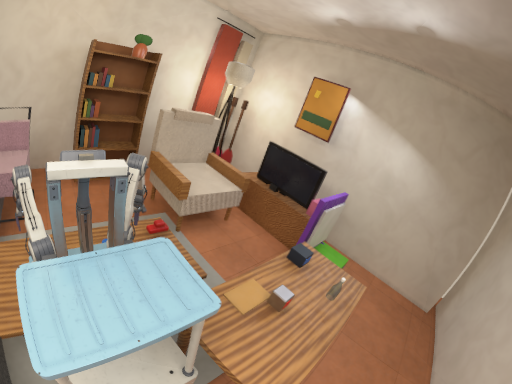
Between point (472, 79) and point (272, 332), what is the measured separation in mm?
3173

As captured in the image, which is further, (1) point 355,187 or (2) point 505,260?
(1) point 355,187

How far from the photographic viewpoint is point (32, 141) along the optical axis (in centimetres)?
208.4

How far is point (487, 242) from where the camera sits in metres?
2.11

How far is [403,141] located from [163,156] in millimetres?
3114

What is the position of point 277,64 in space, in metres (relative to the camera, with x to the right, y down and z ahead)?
(0.399, -2.363, 3.854)

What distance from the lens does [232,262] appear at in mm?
2409

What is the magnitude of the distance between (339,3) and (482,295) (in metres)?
3.64

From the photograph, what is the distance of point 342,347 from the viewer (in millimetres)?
1743

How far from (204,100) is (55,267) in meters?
3.88

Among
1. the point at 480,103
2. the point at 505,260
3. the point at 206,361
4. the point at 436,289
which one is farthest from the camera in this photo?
the point at 436,289

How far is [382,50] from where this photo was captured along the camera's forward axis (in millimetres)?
2468

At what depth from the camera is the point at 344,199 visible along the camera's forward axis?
2.82 m

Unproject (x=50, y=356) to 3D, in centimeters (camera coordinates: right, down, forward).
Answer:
(-39.7, 31.8, 23.8)

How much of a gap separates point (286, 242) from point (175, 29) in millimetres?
3574

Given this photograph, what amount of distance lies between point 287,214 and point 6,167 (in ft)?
10.51

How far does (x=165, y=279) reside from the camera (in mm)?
564

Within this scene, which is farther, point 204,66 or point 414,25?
point 204,66

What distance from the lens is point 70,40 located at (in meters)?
1.83

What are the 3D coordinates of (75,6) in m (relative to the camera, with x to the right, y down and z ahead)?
(-2.264, -2.326, 1.597)

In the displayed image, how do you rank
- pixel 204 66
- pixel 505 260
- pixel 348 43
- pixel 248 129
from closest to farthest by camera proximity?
pixel 505 260 → pixel 348 43 → pixel 204 66 → pixel 248 129

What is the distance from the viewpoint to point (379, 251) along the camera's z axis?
3.02m

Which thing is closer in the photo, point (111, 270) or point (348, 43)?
point (111, 270)
